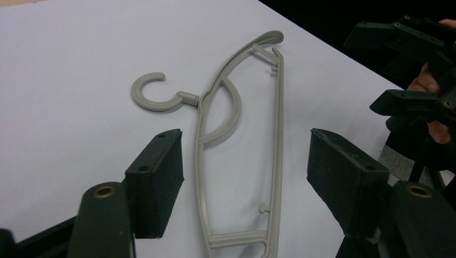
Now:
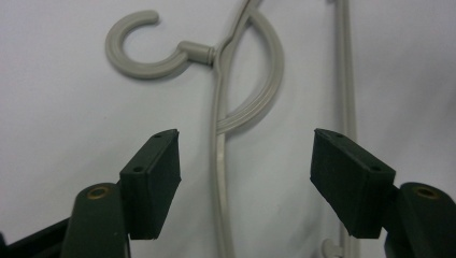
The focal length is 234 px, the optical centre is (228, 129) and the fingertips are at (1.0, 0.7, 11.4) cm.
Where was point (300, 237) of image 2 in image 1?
[248, 208]
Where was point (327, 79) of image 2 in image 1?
[268, 120]
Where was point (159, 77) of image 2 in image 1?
[163, 111]
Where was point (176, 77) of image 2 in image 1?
[174, 112]
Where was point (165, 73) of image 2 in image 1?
[167, 108]
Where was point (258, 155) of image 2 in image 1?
[224, 160]
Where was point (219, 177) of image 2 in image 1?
[199, 172]
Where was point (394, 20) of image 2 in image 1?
[312, 89]
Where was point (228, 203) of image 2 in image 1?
[204, 188]
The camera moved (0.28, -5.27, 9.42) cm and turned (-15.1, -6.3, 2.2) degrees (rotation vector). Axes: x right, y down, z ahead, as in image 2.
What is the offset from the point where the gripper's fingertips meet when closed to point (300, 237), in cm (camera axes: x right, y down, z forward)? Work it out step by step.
In image 1: (248, 208)
Lens distortion: small
Without the rotation = (248, 208) rotated by (15.1, 6.3, -2.2) degrees = (274, 143)
Shift in y = 143 - 237 = -94 px
Pixels from centre = 143 - 129 = 14 px
Depth = (focal length * move down - pixels from centre * move ahead) / shift = (234 * (-5.27) - 14 * 9.42) / (-94) = (-1233.18 - 131.88) / (-94) = -1365.06 / (-94) = 14.5 cm
Right of the camera = (x - centre x) * depth / focal length = (300 - 228) * 14.5 / 234 = 4.5 cm
Down from the camera = (y - centre y) * depth / focal length = (237 - 129) * 14.5 / 234 = 6.7 cm
Offset = (right, down, depth) - fingertips = (4.5, 6.7, 14.5) - (1.0, 0.7, 11.4) = (3.5, 6.0, 3.1) cm
If I closed now, would that point be between the fingertips? no
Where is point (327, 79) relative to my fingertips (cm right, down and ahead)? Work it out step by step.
In image 1: (268, 120)
Lens distortion: small
Without the rotation = (268, 120) rotated by (15.1, 6.3, -2.2) degrees = (296, 53)
Shift in x = 296 - 327 = -31 px
Pixels from centre = 296 - 228 = 68 px
Depth = (focal length * move right - pixels from centre * move ahead) / shift = (234 * 0.28 - 68 * 9.42) / (-31) = (65.52 - 640.56) / (-31) = -575.04 / (-31) = 18.5 cm
Right of the camera = (x - centre x) * depth / focal length = (327 - 228) * 18.5 / 234 = 7.8 cm
Down from the camera = (y - centre y) * depth / focal length = (79 - 129) * 18.5 / 234 = -4.0 cm
Offset = (right, down, depth) - fingertips = (7.8, -4.0, 18.5) - (1.0, 0.7, 11.4) = (6.8, -4.7, 7.1) cm
If I closed now, would that point be between the fingertips? no
